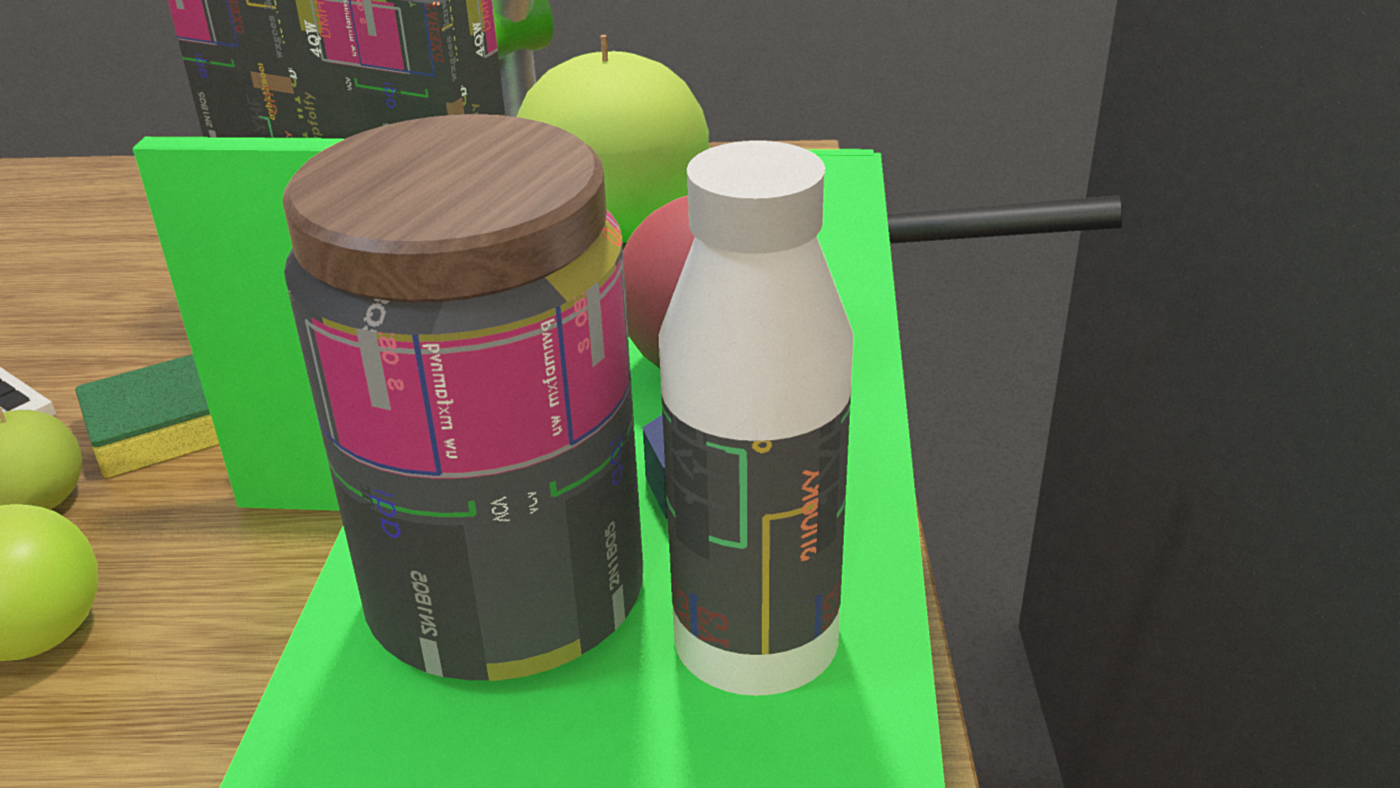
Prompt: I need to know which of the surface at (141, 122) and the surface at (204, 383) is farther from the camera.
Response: The surface at (141, 122).

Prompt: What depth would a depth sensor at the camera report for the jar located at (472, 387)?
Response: About 28.6 cm.

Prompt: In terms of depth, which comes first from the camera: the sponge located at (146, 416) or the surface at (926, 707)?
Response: The surface at (926, 707).

